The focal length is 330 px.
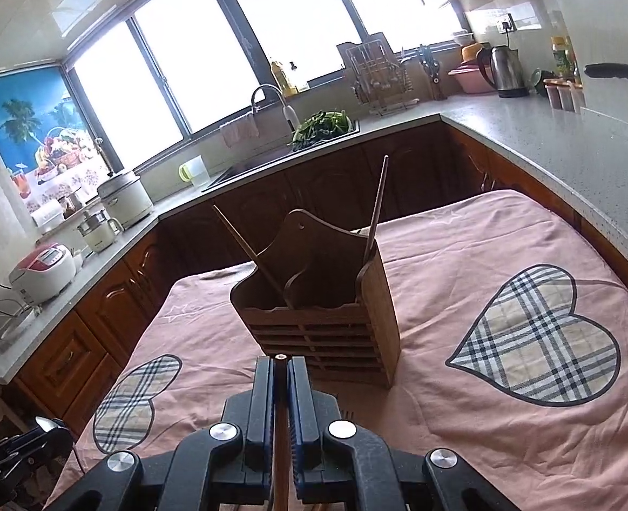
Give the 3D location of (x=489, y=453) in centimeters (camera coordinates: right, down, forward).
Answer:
(15.5, 16.1, 21.6)

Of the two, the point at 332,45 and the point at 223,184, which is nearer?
the point at 223,184

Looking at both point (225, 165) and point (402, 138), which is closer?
point (402, 138)

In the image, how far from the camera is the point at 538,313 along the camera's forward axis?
0.312 metres

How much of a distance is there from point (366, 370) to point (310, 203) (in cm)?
119.4

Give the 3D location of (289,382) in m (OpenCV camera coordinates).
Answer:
(-0.007, 0.042, 0.104)

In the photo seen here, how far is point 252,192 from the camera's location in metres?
1.465

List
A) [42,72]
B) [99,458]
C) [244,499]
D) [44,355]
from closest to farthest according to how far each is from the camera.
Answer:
[244,499], [99,458], [44,355], [42,72]

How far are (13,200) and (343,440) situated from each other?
1.991 meters

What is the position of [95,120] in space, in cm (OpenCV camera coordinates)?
(-163.9, -108.9, 200.5)

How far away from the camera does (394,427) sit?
11.08 inches

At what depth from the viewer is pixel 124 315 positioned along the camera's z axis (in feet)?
3.984

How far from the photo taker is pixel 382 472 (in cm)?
6.1

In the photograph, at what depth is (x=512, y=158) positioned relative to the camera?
0.622 meters

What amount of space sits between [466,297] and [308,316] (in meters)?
0.218

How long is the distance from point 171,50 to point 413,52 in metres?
1.542

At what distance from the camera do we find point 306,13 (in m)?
1.635

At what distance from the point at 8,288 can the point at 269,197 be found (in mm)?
1347

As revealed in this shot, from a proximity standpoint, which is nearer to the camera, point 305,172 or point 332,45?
point 305,172

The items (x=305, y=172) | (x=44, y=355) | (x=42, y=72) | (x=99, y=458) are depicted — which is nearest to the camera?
(x=99, y=458)

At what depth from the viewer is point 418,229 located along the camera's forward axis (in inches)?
23.01

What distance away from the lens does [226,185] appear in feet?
4.759

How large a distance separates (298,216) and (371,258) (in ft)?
0.275
